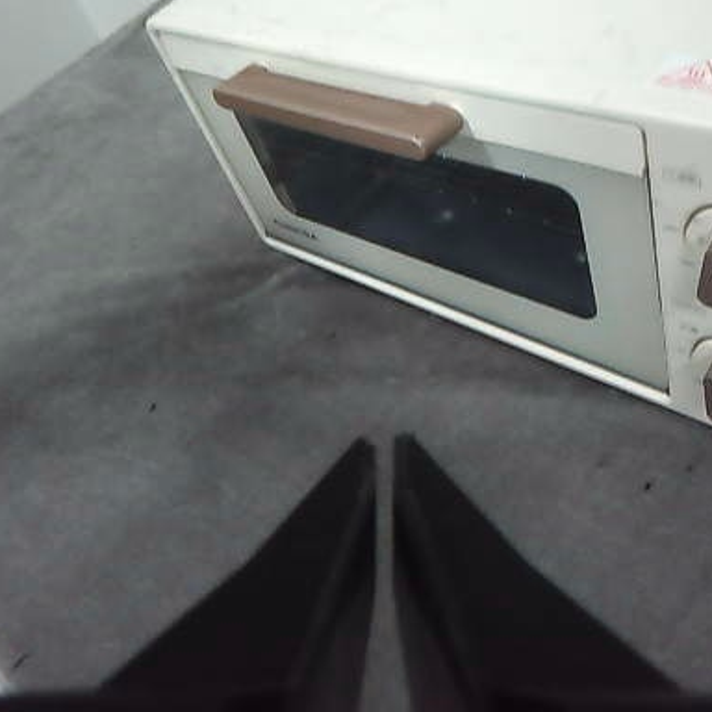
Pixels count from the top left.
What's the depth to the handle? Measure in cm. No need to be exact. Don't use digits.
thirty-six centimetres
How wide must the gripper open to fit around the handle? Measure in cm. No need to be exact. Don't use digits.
two centimetres
